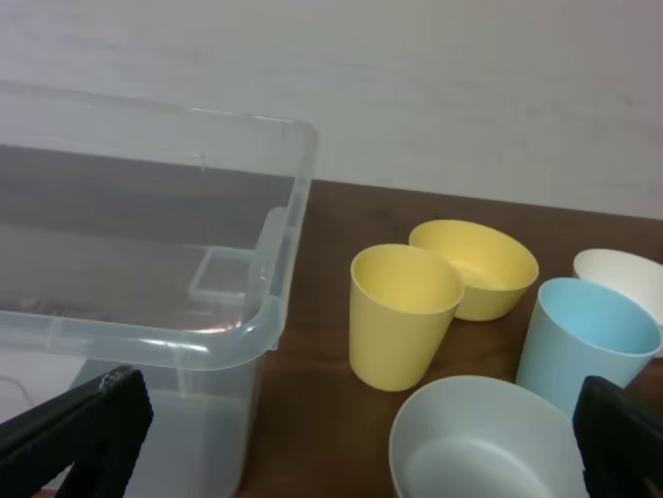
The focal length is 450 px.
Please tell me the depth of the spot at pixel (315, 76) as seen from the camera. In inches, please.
20.6 inches

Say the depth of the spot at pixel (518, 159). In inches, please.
23.2 inches

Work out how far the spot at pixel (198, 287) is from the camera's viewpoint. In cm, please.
37.6 centimeters

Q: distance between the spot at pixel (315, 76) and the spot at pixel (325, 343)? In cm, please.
32.5 centimeters

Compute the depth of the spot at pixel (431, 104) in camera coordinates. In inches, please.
21.6 inches

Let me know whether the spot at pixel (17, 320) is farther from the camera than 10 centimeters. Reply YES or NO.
YES

